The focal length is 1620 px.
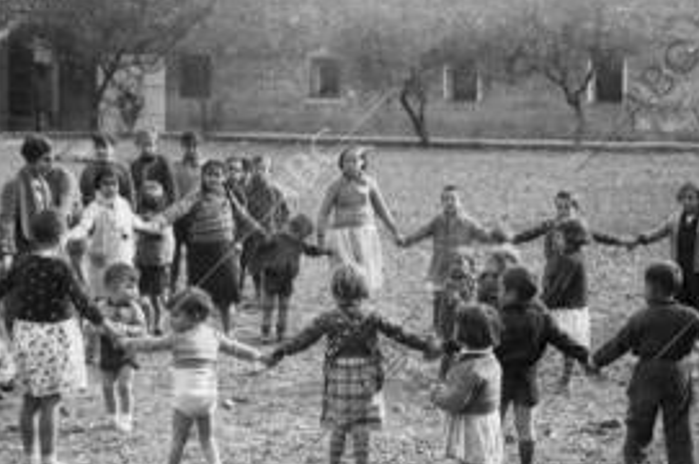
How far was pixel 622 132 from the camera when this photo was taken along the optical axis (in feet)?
142

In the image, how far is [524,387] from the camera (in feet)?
28.9

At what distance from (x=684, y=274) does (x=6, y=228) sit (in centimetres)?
496

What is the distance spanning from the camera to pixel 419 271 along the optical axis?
717 inches

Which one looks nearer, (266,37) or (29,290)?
(29,290)

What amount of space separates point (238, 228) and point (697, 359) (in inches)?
164

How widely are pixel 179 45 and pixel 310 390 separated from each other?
126 ft

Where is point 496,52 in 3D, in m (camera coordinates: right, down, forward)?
(4.09, -5.00, 44.97)

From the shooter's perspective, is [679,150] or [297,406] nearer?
[297,406]

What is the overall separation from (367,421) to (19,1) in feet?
126

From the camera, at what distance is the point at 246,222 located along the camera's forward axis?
45.1 ft

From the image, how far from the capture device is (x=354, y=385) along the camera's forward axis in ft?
28.3

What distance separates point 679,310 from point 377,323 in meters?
1.61

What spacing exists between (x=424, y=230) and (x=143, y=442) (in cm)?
328

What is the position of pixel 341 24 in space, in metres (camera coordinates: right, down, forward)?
(-0.21, -6.03, 47.31)

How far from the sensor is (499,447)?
797 cm

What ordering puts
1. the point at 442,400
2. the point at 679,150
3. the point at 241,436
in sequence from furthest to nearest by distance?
1. the point at 679,150
2. the point at 241,436
3. the point at 442,400

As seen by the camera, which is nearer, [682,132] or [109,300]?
[109,300]

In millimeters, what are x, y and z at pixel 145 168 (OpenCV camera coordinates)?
(-1695, -530, 13826)

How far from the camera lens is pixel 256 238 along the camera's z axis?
1388 cm

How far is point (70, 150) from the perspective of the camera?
3964cm

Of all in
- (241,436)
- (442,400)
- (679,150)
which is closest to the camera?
(442,400)

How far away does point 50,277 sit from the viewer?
361 inches
